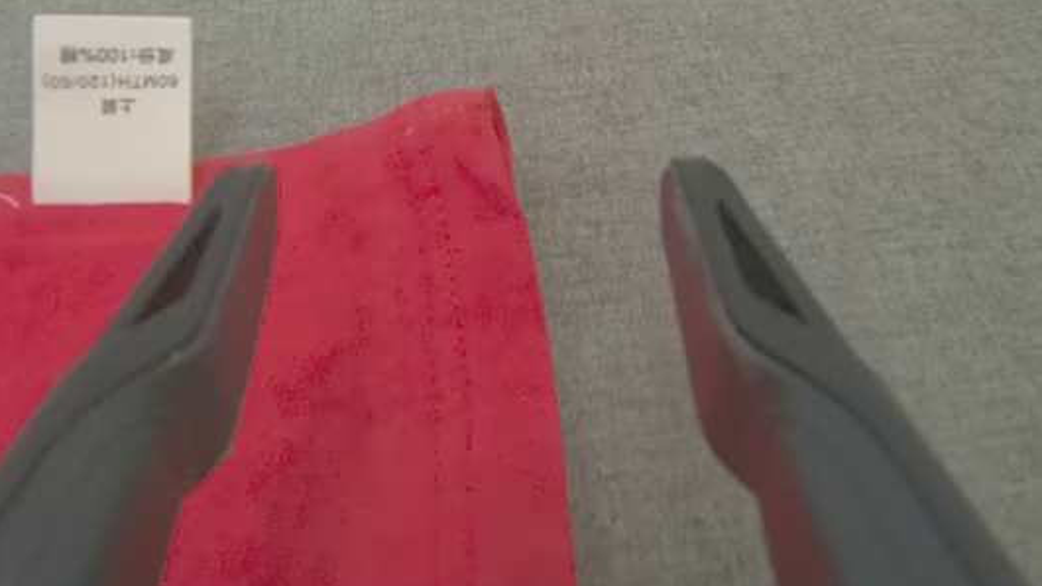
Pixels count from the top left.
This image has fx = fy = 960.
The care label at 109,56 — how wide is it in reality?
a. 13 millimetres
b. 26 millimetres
b.
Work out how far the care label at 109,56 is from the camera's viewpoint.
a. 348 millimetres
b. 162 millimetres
b.
